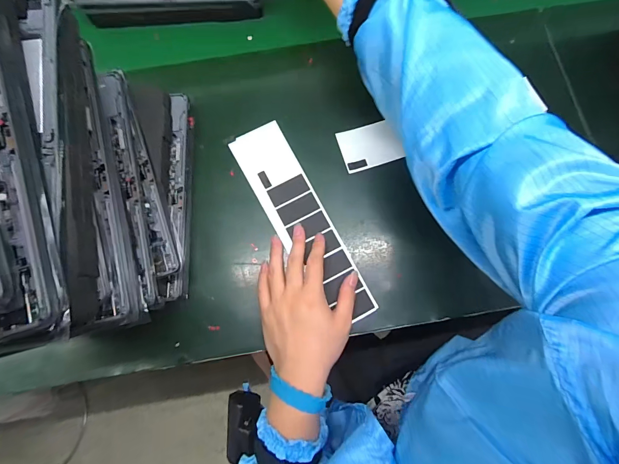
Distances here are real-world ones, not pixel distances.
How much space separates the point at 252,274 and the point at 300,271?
0.063 m

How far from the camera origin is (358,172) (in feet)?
1.376

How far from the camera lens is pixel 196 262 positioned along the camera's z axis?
1.314 ft

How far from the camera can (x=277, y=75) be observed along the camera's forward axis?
457mm

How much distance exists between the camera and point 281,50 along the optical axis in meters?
0.470

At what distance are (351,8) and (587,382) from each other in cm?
35.9

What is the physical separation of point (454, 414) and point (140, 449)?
1.082m

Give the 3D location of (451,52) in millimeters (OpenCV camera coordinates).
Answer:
(116, -147, 273)

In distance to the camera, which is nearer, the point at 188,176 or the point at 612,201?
the point at 612,201

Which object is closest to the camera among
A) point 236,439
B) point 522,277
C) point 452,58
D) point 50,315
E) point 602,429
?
point 602,429

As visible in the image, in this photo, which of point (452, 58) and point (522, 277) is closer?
point (522, 277)

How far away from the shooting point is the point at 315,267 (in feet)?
1.192

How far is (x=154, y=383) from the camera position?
40.28 inches

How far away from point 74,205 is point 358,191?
0.956ft

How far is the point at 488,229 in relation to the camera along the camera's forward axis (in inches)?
10.31

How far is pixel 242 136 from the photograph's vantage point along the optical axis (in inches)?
17.05

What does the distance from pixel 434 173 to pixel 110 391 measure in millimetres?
1150

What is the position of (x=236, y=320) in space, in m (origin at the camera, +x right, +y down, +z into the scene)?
(-0.084, 0.102, 0.385)

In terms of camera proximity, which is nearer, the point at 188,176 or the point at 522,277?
the point at 522,277

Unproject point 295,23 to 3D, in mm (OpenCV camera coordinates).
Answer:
(-20, -298, 477)

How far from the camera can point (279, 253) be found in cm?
38.9

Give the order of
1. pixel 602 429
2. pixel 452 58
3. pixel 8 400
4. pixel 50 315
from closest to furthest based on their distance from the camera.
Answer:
pixel 602 429 < pixel 50 315 < pixel 452 58 < pixel 8 400
